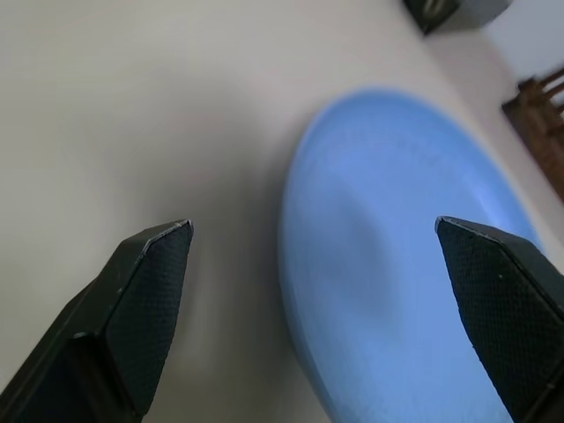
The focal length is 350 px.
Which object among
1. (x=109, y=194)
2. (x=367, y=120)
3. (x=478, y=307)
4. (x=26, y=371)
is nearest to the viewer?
(x=26, y=371)

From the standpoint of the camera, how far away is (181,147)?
0.457ft

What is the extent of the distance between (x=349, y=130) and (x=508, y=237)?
125 mm

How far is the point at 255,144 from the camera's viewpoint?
16.0 cm

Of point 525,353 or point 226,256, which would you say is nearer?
point 525,353

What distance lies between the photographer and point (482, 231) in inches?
3.22

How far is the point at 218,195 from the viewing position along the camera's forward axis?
0.454 ft

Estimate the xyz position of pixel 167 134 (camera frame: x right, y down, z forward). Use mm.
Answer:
(-44, -30, 138)

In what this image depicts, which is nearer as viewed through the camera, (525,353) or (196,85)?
(525,353)

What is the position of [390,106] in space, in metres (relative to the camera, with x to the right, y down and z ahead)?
(0.067, -0.062, 0.210)

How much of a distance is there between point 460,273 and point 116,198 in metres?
0.107

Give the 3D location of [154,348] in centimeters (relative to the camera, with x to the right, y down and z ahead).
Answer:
(-2.6, 2.9, 7.3)

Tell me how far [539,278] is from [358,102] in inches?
5.81

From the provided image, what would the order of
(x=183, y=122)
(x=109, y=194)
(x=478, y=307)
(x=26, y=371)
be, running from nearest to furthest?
(x=26, y=371), (x=478, y=307), (x=109, y=194), (x=183, y=122)

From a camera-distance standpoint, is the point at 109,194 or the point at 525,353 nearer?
the point at 525,353

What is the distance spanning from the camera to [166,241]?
0.081 metres

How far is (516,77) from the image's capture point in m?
0.475

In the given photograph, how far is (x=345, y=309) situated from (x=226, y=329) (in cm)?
5.5

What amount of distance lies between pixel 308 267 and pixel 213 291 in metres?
0.042

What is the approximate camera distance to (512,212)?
242mm

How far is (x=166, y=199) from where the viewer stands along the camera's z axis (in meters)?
0.126

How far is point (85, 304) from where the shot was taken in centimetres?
6.1

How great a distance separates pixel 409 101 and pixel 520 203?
11.3cm
